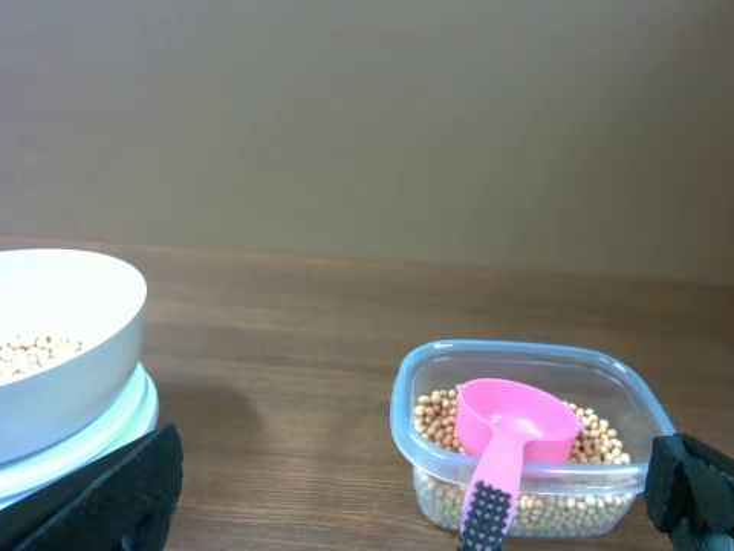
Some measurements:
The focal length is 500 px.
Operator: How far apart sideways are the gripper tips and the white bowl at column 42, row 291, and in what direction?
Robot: left 273 millimeters
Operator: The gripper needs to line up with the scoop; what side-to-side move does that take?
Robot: right 73 millimeters
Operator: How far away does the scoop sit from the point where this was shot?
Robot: 315 millimeters
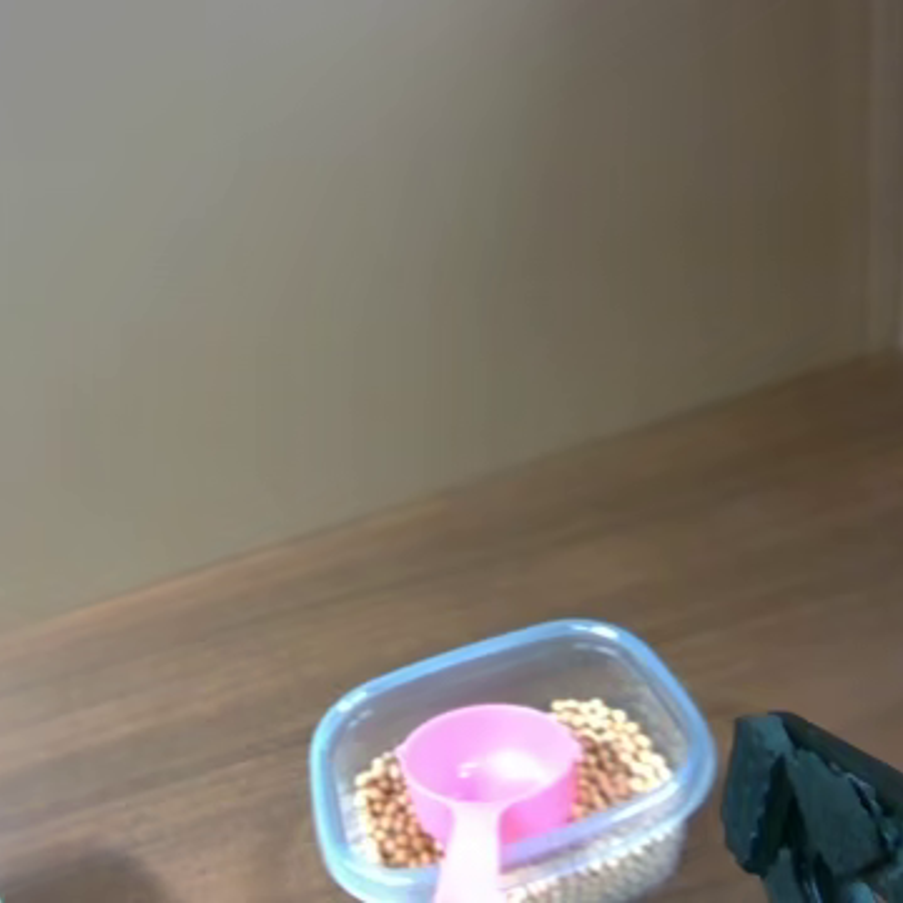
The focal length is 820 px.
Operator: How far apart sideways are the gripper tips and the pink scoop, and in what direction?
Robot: right 60 millimeters
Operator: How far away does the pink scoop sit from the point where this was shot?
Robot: 372 millimeters
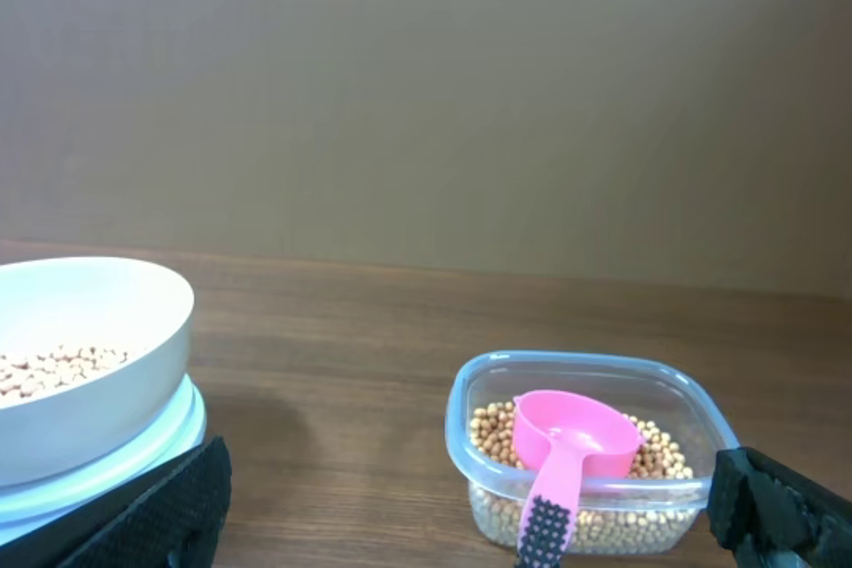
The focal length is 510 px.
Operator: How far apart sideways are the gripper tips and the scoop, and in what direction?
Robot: right 69 millimeters
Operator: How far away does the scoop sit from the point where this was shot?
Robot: 320 millimeters
